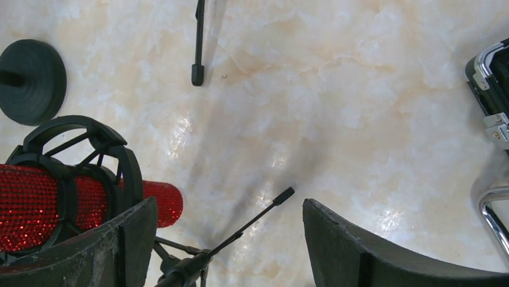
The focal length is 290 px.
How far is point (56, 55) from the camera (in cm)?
36.0
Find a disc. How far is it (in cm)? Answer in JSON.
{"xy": [30, 102], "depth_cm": 36.1}
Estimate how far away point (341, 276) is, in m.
0.10
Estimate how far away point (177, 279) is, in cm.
24.1
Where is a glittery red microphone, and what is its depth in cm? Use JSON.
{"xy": [5, 195], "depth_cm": 11.9}
